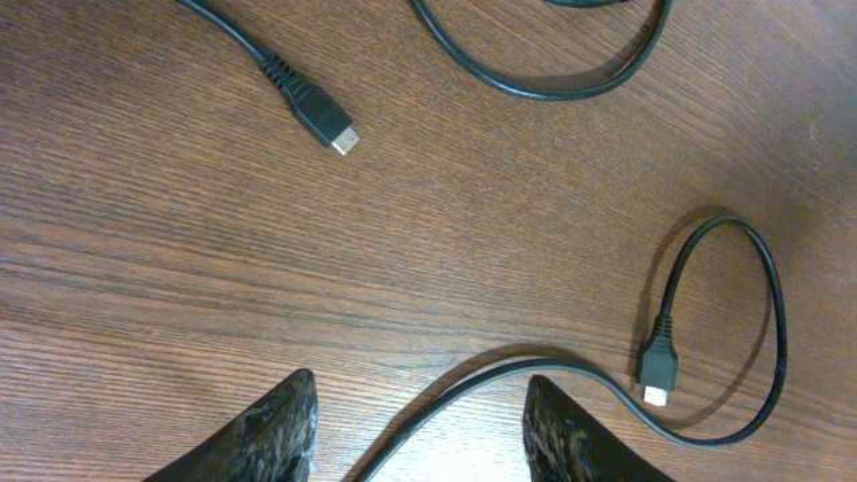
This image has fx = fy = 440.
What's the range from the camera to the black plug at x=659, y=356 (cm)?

25.4 centimetres

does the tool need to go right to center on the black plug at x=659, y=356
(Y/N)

Y

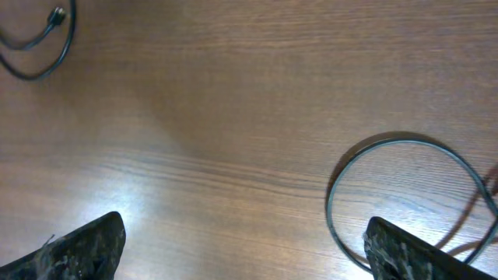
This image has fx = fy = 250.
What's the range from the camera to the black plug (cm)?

35.9 centimetres

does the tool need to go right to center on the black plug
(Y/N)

N

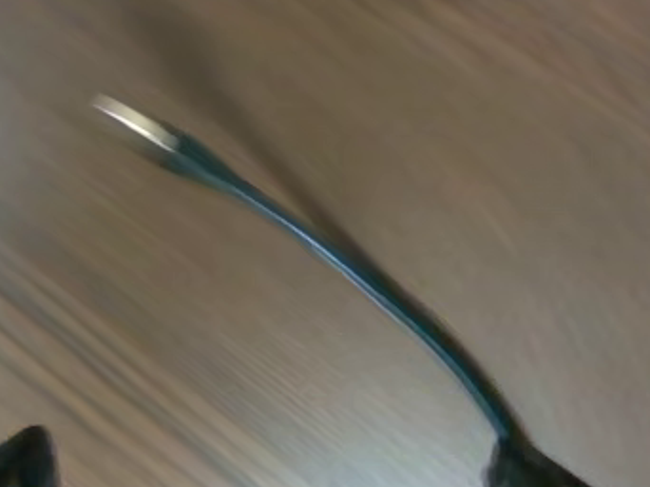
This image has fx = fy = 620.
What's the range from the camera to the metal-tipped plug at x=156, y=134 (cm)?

20.1 centimetres

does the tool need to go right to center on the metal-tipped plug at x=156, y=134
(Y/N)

N

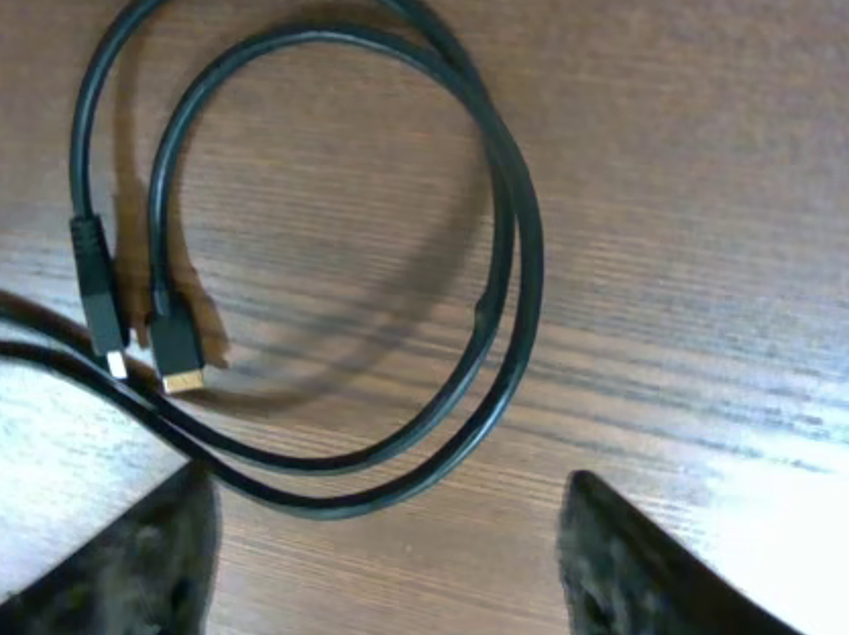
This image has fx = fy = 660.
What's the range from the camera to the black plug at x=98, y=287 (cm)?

20.7 centimetres

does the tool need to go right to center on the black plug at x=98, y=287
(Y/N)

N

